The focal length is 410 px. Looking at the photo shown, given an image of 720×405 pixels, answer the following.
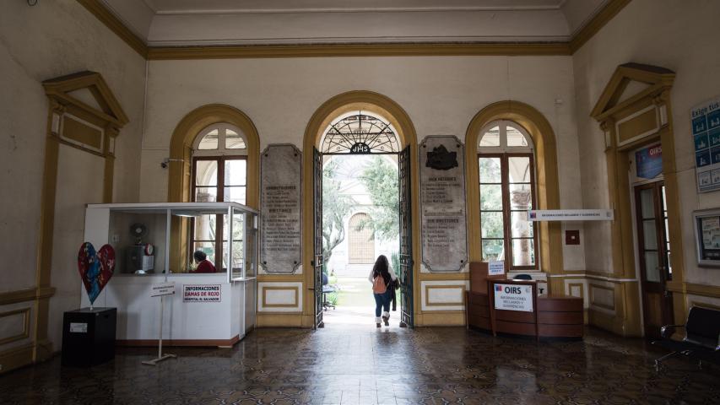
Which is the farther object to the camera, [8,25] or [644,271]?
[644,271]

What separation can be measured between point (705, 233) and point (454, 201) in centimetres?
354

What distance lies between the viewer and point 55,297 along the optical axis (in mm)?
5523

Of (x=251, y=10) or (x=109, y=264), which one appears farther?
(x=251, y=10)

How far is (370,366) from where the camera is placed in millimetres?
4969

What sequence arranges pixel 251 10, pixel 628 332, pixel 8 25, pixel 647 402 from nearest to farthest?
pixel 647 402 < pixel 8 25 < pixel 628 332 < pixel 251 10

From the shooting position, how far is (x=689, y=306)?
5180 mm

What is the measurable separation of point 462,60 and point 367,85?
1863 mm

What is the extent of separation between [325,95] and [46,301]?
17.5 ft

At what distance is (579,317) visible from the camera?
6.12m

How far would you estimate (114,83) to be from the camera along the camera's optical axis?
686 centimetres

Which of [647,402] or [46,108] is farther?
[46,108]

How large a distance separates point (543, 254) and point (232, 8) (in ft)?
24.1

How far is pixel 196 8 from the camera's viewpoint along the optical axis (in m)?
7.62

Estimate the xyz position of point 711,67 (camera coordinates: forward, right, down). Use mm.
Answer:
(4855, 4161, -1605)

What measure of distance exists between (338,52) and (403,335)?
17.2 feet

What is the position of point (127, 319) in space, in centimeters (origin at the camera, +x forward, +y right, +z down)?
(604, -342, 172)

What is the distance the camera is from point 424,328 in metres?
7.14

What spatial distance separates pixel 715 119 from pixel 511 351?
12.3ft

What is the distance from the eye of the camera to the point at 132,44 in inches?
290

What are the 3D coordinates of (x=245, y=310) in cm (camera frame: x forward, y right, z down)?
(669, -187, 176)

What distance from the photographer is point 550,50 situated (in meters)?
7.77

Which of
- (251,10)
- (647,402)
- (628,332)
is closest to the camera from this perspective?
(647,402)
